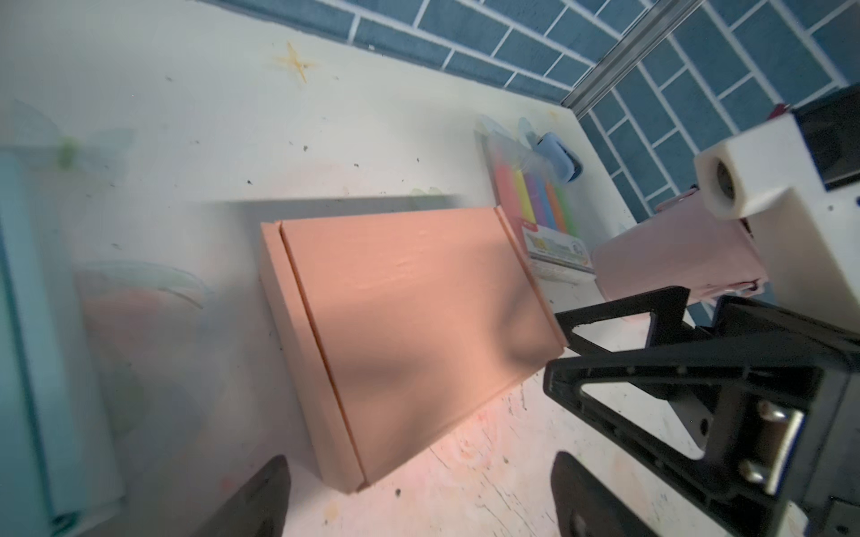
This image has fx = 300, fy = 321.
The marker pack at column 540, row 209: lateral and vertical shift needed to align the TCP?
0.122m to the right; 0.025m up.
Along the gripper's axis, how far is the pink pencil cup at column 675, row 260 ahead of the jaws?
0.191m.
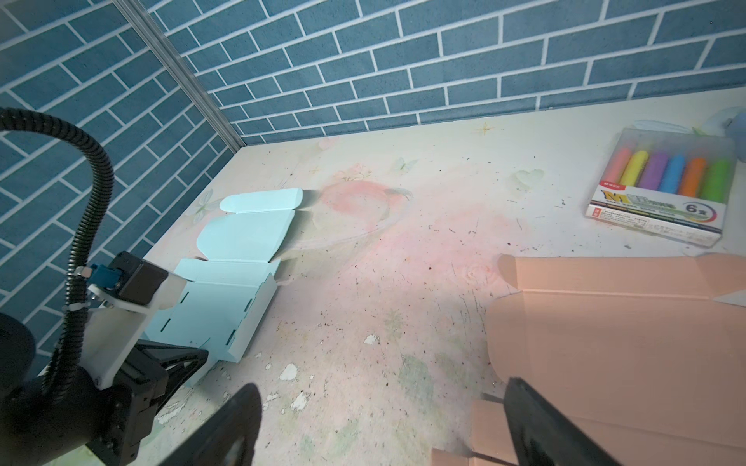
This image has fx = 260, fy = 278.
The highlighter pack at column 661, row 189: lateral and vertical shift needed to align the TCP?
0.295m to the right; 0.013m up.
Along the gripper's axis, how far is the highlighter pack at column 661, row 189 ahead of the jaws?
0.203m.
